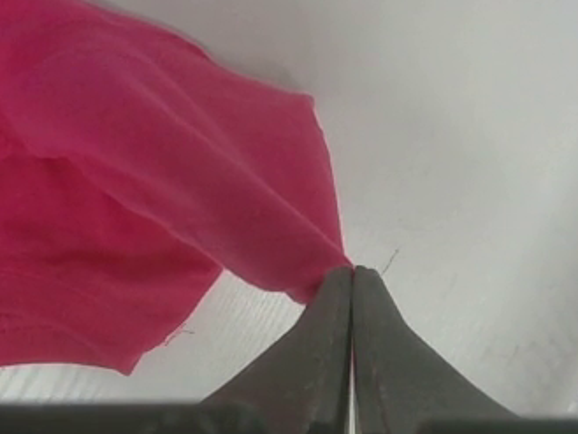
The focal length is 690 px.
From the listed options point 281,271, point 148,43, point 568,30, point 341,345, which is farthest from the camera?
point 568,30

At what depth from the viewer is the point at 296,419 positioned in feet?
0.24

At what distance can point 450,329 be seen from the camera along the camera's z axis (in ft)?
1.15

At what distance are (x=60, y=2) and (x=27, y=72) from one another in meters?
0.04

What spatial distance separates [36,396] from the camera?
32.7 cm

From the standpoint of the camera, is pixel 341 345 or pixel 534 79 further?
pixel 534 79

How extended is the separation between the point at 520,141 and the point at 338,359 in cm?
27.5

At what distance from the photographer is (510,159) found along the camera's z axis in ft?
1.12

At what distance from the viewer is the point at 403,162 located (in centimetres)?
33.4

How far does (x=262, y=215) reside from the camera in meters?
0.20

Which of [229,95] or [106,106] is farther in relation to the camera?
[229,95]

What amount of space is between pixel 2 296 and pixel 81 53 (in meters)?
0.11

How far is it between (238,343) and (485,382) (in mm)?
134

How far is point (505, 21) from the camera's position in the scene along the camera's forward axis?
330mm

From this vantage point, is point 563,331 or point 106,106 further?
point 563,331

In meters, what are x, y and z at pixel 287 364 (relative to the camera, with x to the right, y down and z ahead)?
(0.000, 0.020, 0.094)

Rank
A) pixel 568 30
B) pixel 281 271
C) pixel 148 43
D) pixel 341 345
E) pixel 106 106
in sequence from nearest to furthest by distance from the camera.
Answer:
pixel 341 345 → pixel 281 271 → pixel 106 106 → pixel 148 43 → pixel 568 30

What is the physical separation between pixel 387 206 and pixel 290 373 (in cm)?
25.2

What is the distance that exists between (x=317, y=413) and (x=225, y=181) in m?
0.14

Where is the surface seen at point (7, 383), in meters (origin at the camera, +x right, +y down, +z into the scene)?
(-0.128, 0.076, 0.325)

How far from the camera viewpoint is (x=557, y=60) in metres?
0.34

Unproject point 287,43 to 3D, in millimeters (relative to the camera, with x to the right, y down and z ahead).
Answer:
(0, -81, 319)

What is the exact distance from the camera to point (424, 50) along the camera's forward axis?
0.33 m
